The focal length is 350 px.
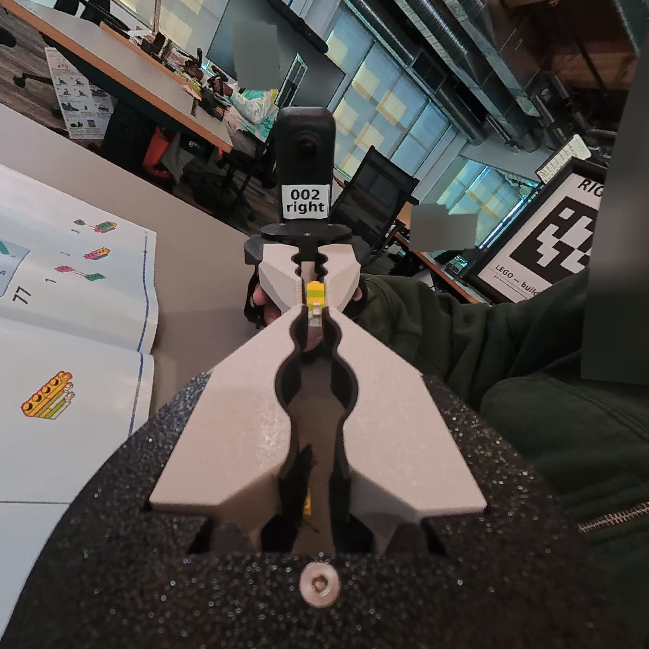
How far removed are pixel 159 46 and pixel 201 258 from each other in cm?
275.6

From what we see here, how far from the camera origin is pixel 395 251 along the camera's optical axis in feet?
13.499

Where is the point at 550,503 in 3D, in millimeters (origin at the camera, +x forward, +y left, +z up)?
(64, -42, -33)

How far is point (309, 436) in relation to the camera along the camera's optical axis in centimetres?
24.6

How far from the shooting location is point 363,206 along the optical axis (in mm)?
2826

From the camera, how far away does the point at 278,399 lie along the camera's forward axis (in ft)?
0.284

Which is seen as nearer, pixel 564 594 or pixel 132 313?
pixel 564 594

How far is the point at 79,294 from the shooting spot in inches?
7.91

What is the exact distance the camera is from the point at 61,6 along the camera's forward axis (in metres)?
2.301

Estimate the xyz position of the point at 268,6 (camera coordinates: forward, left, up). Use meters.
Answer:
(4.586, 0.709, 3.984)

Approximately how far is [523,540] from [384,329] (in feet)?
1.064

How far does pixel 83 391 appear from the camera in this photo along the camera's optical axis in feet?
0.523

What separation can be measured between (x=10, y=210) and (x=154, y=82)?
167.2 cm

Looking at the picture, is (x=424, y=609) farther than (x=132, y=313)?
No

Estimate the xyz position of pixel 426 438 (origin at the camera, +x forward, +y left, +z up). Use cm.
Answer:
(7.6, -2.3, -2.5)

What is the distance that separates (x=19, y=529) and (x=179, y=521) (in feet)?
0.330

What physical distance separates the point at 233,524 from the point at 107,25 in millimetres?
2845

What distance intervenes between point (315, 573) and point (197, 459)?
33 millimetres

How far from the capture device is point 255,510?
66mm

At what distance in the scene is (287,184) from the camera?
282 mm
